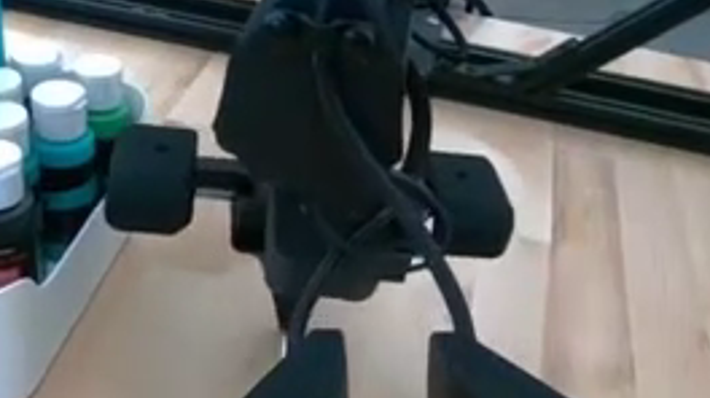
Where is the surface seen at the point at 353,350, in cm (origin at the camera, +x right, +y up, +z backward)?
(-0.1, -8.1, -46.5)

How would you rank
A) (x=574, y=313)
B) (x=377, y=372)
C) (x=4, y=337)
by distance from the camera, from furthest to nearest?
(x=574, y=313), (x=377, y=372), (x=4, y=337)

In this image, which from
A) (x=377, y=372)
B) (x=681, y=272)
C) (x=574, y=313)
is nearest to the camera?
(x=377, y=372)

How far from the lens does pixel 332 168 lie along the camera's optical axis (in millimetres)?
291

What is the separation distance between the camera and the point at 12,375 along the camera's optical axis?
1.253 ft

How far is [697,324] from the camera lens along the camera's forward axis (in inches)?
20.70

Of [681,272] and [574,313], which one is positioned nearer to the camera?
[574,313]

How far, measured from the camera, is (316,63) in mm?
269

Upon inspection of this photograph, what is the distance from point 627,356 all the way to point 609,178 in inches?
7.55

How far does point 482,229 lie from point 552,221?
0.220 meters

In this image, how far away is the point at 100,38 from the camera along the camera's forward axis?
2.344ft

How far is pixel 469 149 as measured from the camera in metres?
0.654

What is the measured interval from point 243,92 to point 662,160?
49.1cm

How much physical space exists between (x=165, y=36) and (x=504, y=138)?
29.3 cm

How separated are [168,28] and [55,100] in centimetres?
31.3

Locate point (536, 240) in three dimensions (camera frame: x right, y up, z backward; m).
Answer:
(0.117, -0.027, -0.573)

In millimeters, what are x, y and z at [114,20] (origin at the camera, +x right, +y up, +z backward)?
(-205, 151, -734)

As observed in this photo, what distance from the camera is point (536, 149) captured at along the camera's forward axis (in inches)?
26.40

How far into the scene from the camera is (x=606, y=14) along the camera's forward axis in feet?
10.456

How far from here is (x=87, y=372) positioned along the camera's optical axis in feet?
1.390

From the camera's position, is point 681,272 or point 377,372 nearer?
point 377,372

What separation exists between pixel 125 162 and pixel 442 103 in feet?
1.214
